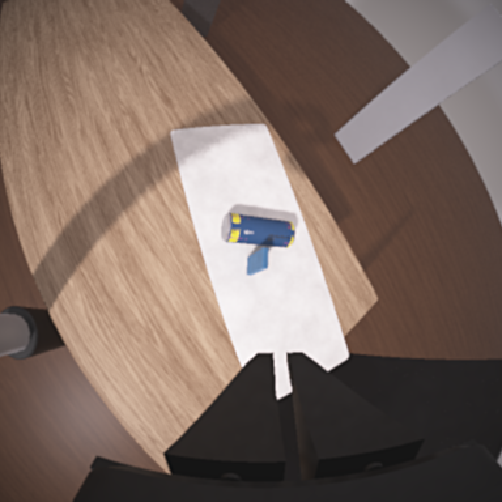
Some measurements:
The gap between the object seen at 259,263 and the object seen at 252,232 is 19 mm.
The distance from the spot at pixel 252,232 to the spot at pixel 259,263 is 60 mm.
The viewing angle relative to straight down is 25°.
